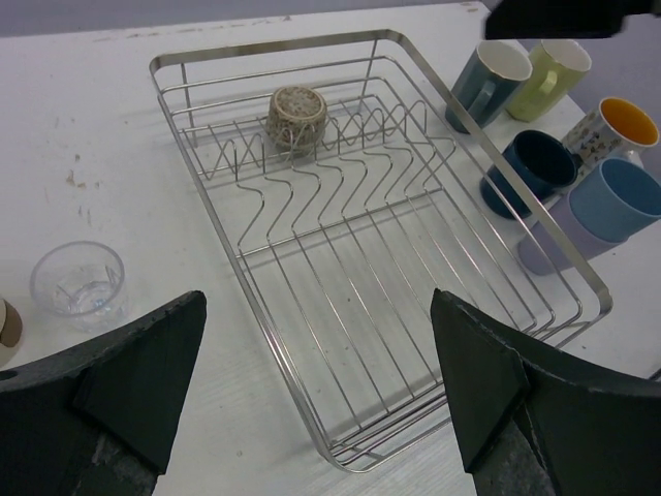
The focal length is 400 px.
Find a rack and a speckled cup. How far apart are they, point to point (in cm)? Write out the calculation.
Rack: at (341, 235), depth ≈ 46.8 cm
Speckled cup: at (296, 109), depth ≈ 45.6 cm
Gap in the image plane ≈ 15.1 cm
Depth gap = 46.8 - 45.6 = 1.2 cm
Straight-line distance = √(gap in the image plane² + depth gap²) = √(15.1² + 1.2²) = 15.1 cm
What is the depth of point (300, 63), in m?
0.59
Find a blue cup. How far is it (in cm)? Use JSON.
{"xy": [538, 157], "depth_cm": 54.0}
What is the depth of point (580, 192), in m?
0.42
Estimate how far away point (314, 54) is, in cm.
61.1
